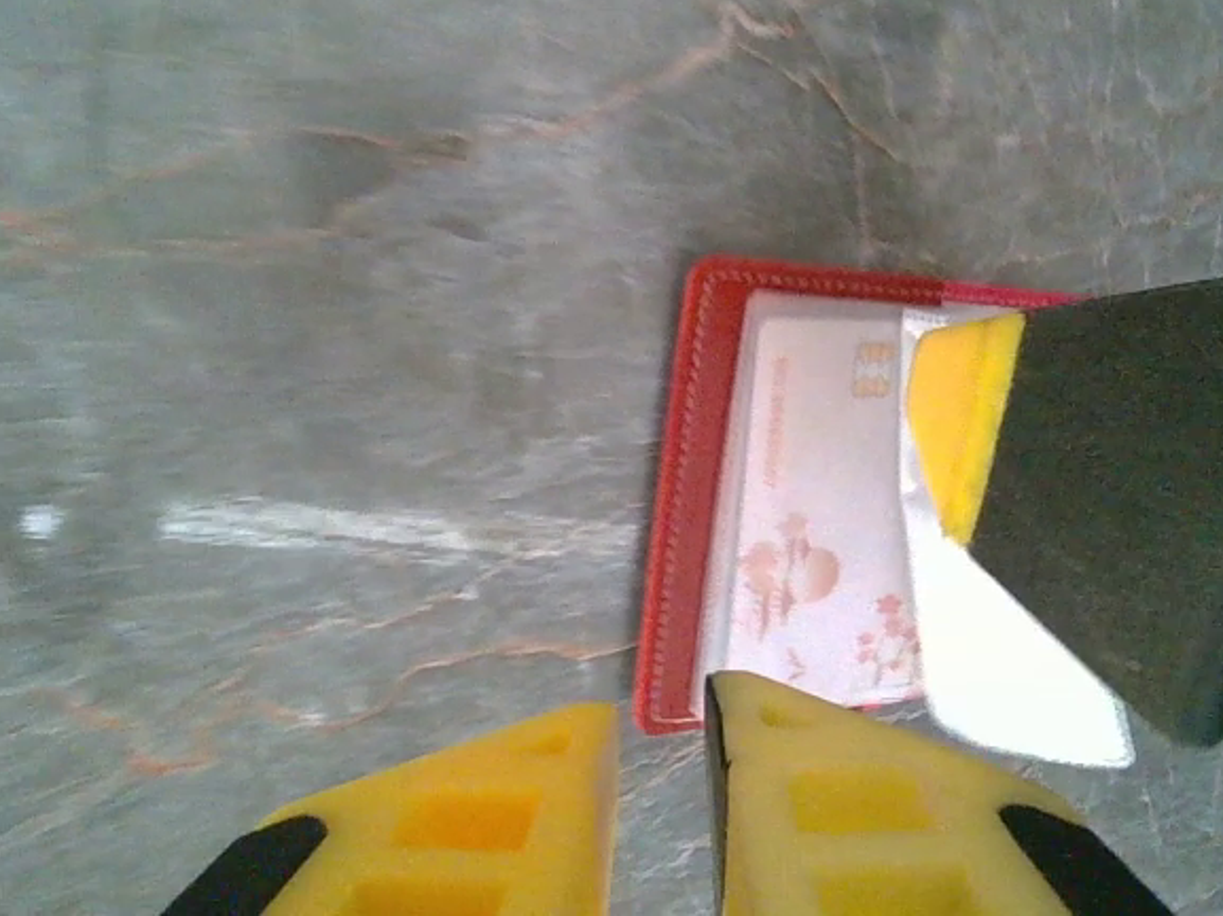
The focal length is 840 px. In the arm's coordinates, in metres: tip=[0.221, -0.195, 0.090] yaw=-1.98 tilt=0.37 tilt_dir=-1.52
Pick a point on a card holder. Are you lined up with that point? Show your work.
Card holder: pixel (719, 285)
Where the gripper would land: (531, 476)
Gap right in the picture ≈ 0.038 m
Gap up in the picture ≈ 0.036 m
Picture right, in the arm's axes = (cos(yaw), sin(yaw)) = (cos(-1.98), sin(-1.98)) = (-0.398, -0.917)
Picture up, in the arm's axes = (-sin(yaw), cos(yaw)) = (0.917, -0.398)
Move = gap right · picture right + gap up · picture up = 0.038 · (-0.398, -0.917) + 0.036 · (0.917, -0.398) = (0.018, -0.049) m
Goal = tip + move = (0.221, -0.195) + (0.018, -0.049) = (0.239, -0.244) m
Length of the move = √(0.018² + (-0.049)²) = 0.052 m
Lined up (within 0.02 m)? 0.052 ≥ 0.02, so no
